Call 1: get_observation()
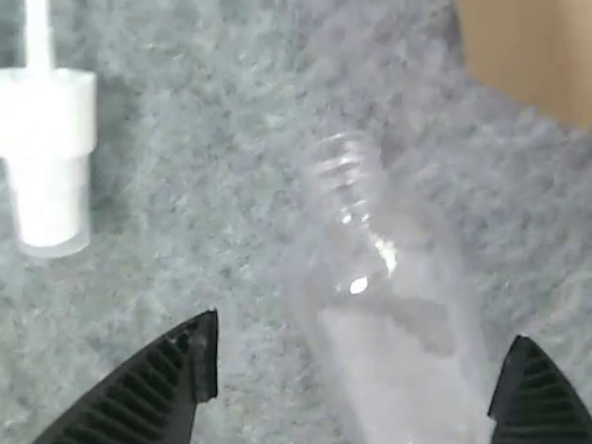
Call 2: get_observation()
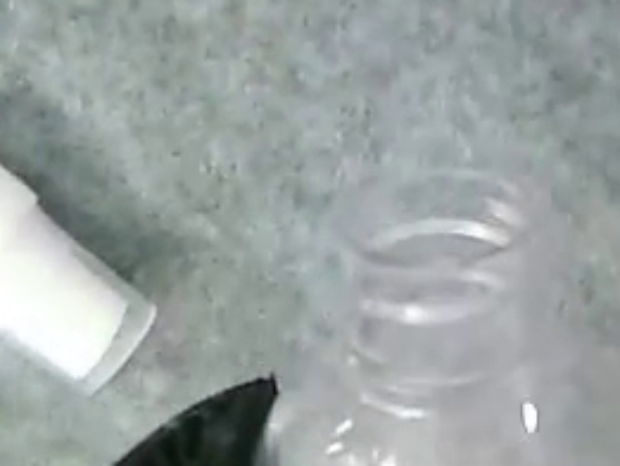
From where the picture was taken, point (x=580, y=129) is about 15.7cm away.
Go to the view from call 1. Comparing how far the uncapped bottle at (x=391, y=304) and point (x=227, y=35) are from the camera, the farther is the uncapped bottle at (x=391, y=304).
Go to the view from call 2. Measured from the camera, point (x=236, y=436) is 12.0cm away.
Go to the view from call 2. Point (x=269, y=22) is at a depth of 15.6cm.
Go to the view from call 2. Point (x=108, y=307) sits 16.6cm from the camera.
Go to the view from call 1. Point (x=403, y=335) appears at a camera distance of 17.0cm.
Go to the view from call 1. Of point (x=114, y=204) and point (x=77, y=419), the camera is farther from point (x=114, y=204).
